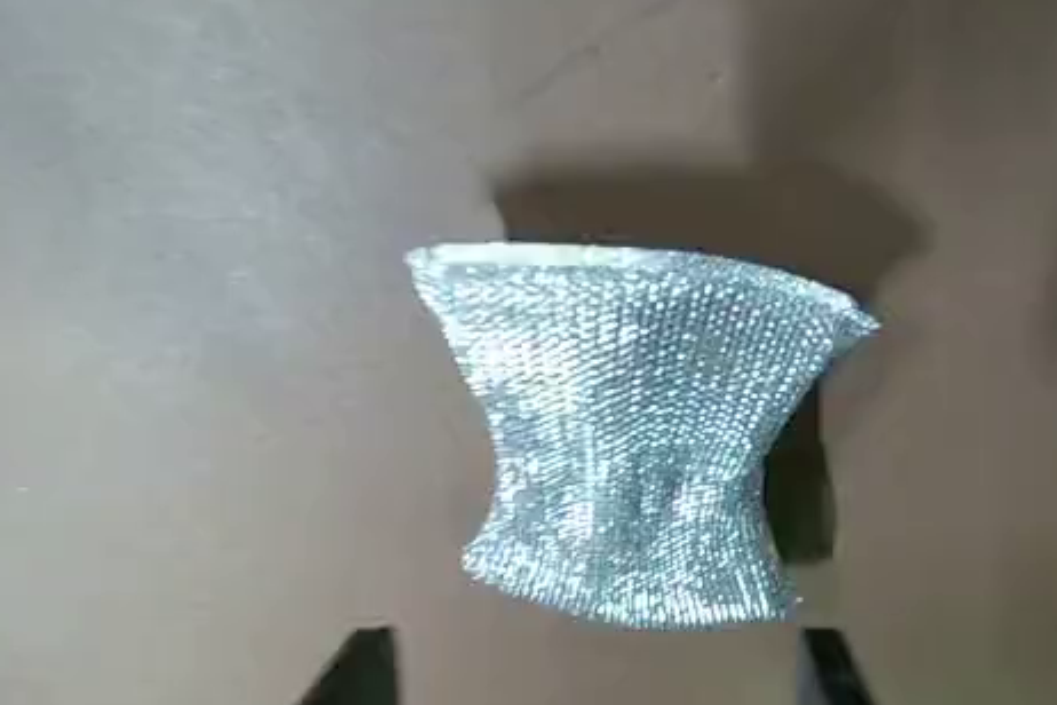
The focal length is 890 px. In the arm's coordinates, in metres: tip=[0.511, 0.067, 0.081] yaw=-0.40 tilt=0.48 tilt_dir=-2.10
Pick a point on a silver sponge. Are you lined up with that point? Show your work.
Silver sponge: at (637, 378)
Spot straight below the gripper: (630, 456)
Error right in the picture: about 0.002 m
Error up in the picture: about 0.021 m
Picture right, in the arm's axes = (cos(yaw), sin(yaw)) = (cos(-0.40), sin(-0.40)) = (0.921, -0.389)
Picture up, in the arm's axes = (-sin(yaw), cos(yaw)) = (0.389, 0.921)
Move = error right * picture right + error up * picture up = 0.002 * (0.921, -0.389) + 0.021 * (0.389, 0.921) = (0.010, 0.019) m
Target = tip + move = (0.511, 0.067) + (0.010, 0.019) = (0.521, 0.086) m
Distance to move = sqrt(0.010^2 + 0.019^2) = 0.021 m
Lined up (within 0.02 m)? 0.021 >= 0.02, so no
